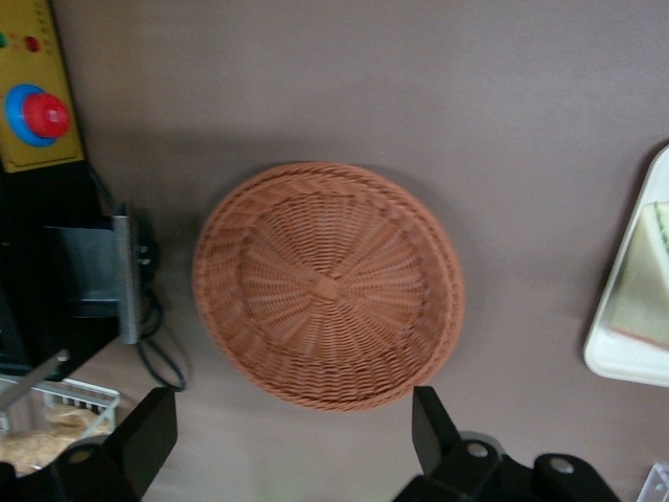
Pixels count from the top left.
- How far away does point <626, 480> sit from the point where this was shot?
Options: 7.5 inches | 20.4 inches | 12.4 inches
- 20.4 inches
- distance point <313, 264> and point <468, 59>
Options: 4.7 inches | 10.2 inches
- 10.2 inches
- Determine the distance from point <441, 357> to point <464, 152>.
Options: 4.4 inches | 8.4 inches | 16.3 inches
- 8.4 inches
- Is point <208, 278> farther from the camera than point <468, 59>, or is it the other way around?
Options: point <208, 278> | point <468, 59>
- point <208, 278>
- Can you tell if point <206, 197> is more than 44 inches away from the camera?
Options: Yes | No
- No
